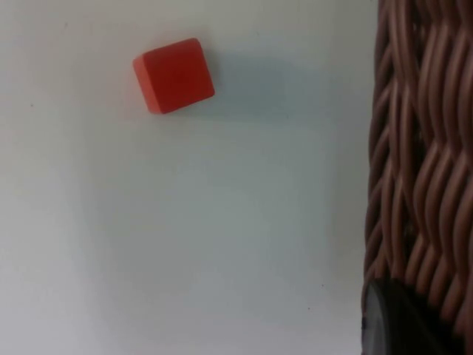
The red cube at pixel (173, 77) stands 1.2 inches high.
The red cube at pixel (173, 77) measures 1.4 inches across.
